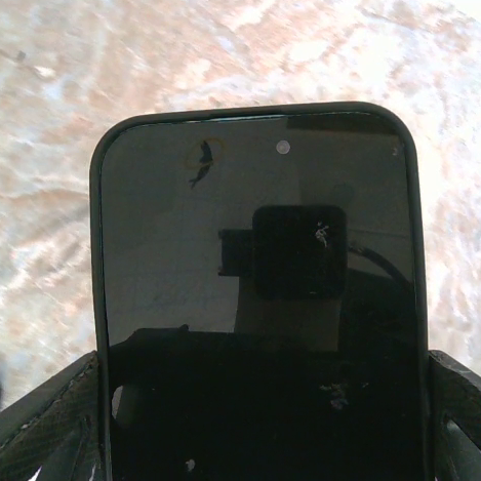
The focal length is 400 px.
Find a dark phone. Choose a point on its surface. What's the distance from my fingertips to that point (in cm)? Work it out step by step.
Where the fingertips would meet: pixel (263, 375), depth: about 9.6 cm
Dark phone: pixel (261, 281), depth: about 8.7 cm
Forward = object depth - fingertip depth = 8.7 - 9.6 = -0.9 cm
Right of the fingertips: about -0.1 cm
Down from the fingertips: about -2.3 cm
Total distance = sqrt(forward^2 + right^2 + down^2) = sqrt((-0.9)^2 + (-0.1)^2 + (-2.3)^2) = 2.5 cm
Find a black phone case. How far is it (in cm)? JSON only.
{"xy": [352, 107], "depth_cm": 8.8}
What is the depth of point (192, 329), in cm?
8.7
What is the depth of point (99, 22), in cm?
21.9
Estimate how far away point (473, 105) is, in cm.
36.9
